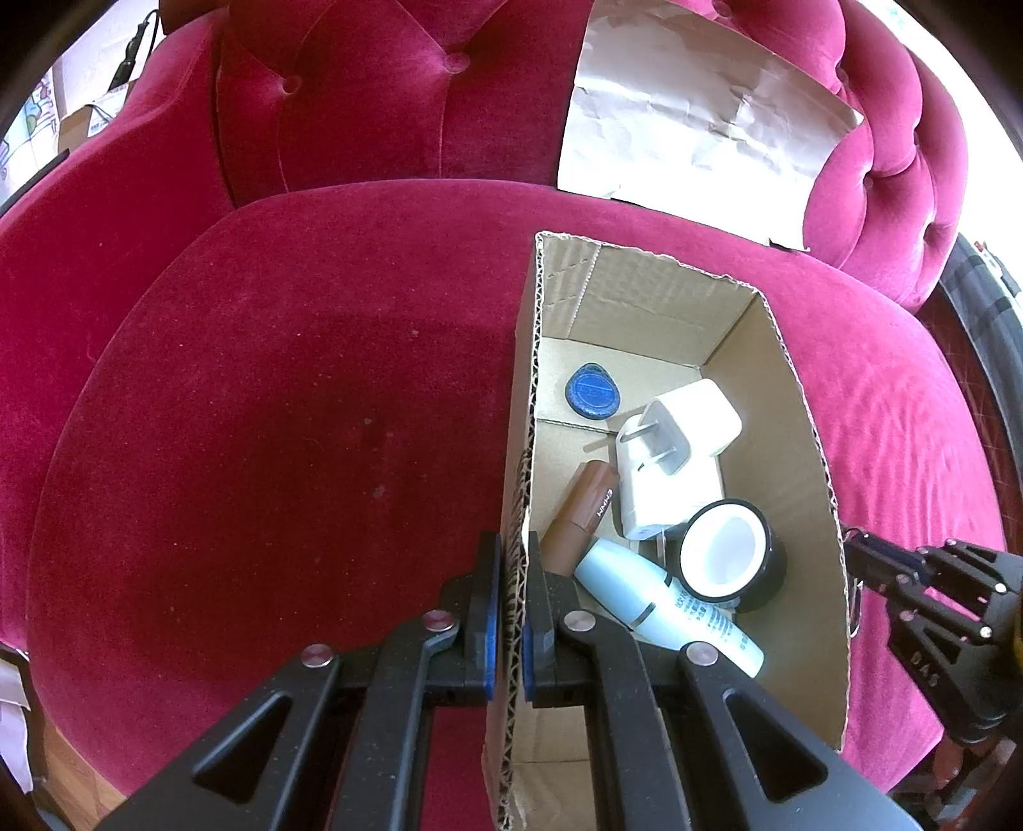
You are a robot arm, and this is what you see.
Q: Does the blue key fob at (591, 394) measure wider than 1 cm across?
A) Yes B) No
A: A
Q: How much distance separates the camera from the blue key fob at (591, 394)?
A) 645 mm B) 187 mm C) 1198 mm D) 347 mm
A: B
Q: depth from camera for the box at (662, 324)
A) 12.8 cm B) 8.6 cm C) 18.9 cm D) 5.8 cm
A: C
